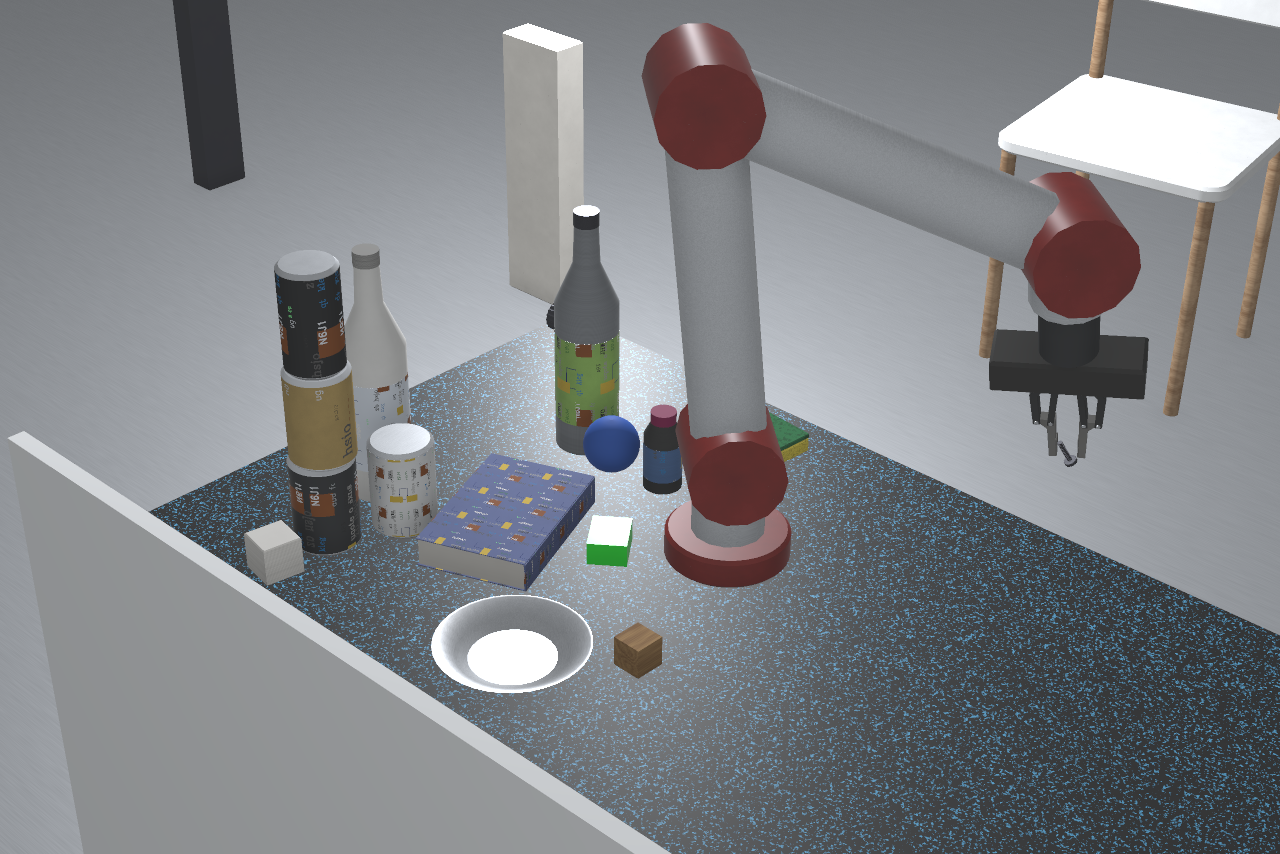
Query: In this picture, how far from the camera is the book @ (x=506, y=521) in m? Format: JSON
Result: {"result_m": 2.12}
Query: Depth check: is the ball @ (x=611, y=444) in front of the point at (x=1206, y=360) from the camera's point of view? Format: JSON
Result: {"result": true}
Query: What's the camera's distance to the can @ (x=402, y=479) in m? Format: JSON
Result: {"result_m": 2.11}
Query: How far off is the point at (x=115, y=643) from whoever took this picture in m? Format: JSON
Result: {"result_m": 2.04}
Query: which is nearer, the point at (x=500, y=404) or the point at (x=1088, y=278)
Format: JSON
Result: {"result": "point at (x=1088, y=278)"}
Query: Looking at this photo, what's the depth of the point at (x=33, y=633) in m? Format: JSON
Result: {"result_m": 3.00}
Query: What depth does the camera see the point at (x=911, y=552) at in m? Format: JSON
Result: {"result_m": 2.14}
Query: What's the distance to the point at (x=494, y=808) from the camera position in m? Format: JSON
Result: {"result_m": 1.63}
